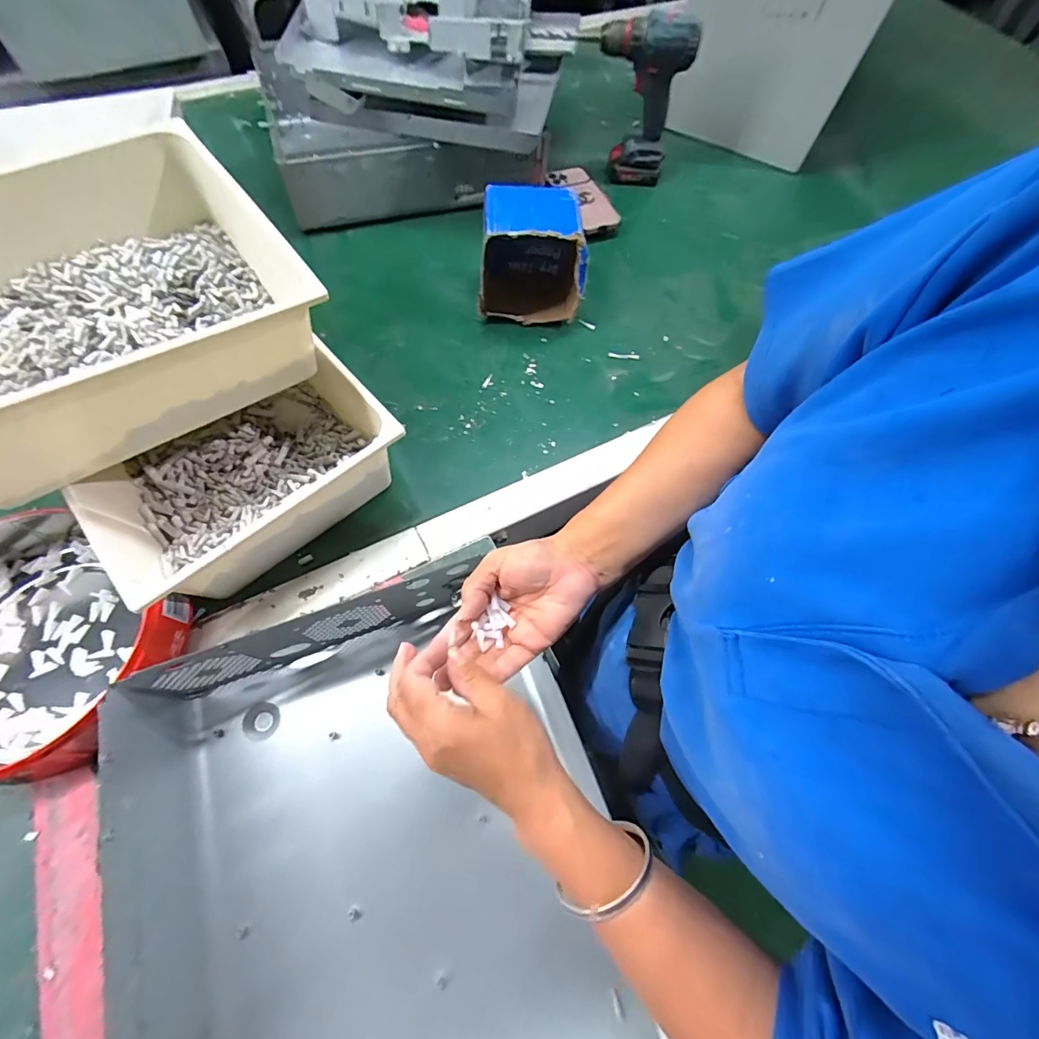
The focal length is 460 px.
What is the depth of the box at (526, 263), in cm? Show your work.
Edge pixels: (532, 185), (532, 326)
Actual size ≈ 20.1 cm
Size in pixels = 326 - 185 = 141 px
Distance from the camera = focal length × actual size / size in pixels = 460 × 20.1 / 141 = 65.6 cm
